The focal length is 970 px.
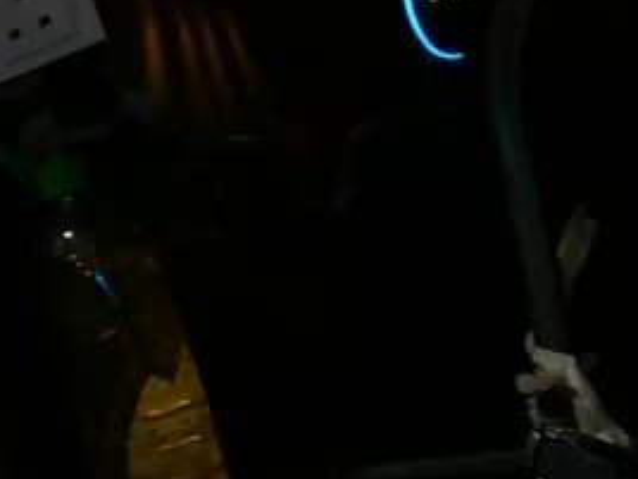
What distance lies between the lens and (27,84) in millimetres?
533

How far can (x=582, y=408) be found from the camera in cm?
40.6

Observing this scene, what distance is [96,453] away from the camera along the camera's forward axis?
1.683 ft

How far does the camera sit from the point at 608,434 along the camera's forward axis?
40.0 centimetres

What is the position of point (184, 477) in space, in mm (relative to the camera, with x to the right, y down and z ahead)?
(-72, 126, 495)

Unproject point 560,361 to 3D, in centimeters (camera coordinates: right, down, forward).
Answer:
(10.0, 5.2, 42.2)

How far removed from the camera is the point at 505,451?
0.506m

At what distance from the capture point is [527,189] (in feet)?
1.366

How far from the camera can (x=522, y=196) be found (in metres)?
0.418

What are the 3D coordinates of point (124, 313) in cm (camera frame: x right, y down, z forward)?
(-9.9, 3.7, 47.6)

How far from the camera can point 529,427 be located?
499mm

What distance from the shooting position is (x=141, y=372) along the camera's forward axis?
1.599 feet
